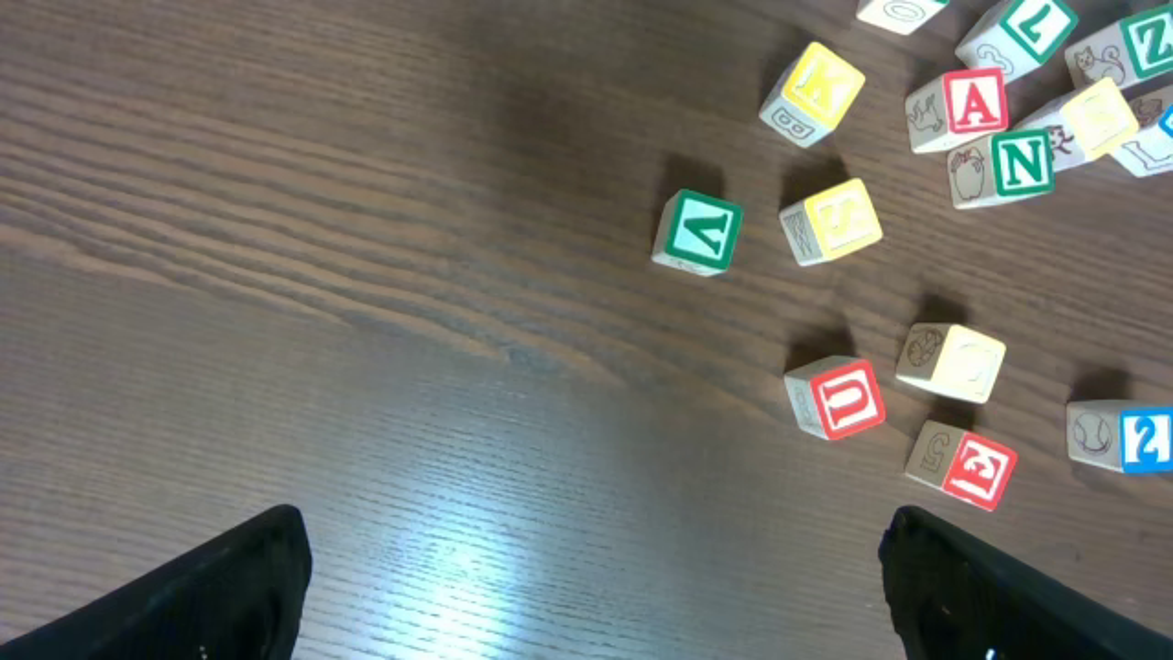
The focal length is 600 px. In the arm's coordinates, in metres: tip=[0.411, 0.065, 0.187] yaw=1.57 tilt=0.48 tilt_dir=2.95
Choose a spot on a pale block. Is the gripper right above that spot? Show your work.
Pale block: at (699, 230)
Where the gripper would land: (550, 408)
Gap right in the picture ≈ 0.063 m
Gap up in the picture ≈ 0.081 m
Picture right, in the arm's axes = (cos(yaw), sin(yaw)) = (cos(1.57), sin(1.57)) = (0.001, 1.000)
Picture up, in the arm's axes = (-sin(yaw), cos(yaw)) = (-1.000, 0.001)
Move = gap right * picture right + gap up * picture up = 0.063 * (0.001, 1.000) + 0.081 * (-1.000, 0.001) = (-0.081, 0.063) m
Target = tip + move = (0.411, 0.065) + (-0.081, 0.063) = (0.330, 0.128) m
Distance to move = sqrt((-0.081)^2 + 0.063^2) = 0.103 m
Lined up (within 0.02 m)? 0.103 >= 0.02, so no
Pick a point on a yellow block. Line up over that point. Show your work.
Yellow block: at (825, 83)
Where the gripper would land: (550, 408)
Gap right in the picture ≈ 0.120 m
Gap up in the picture ≈ 0.148 m
Picture right, in the arm's axes = (cos(yaw), sin(yaw)) = (cos(1.57), sin(1.57)) = (0.001, 1.000)
Picture up, in the arm's axes = (-sin(yaw), cos(yaw)) = (-1.000, 0.001)
Move = gap right * picture right + gap up * picture up = 0.120 * (0.001, 1.000) + 0.148 * (-1.000, 0.001) = (-0.148, 0.120) m
Target = tip + move = (0.411, 0.065) + (-0.148, 0.120) = (0.263, 0.185) m
Distance to move = sqrt((-0.148)^2 + 0.120^2) = 0.191 m
Lined up before the move (within 0.02 m)? 0.191 >= 0.02, so no
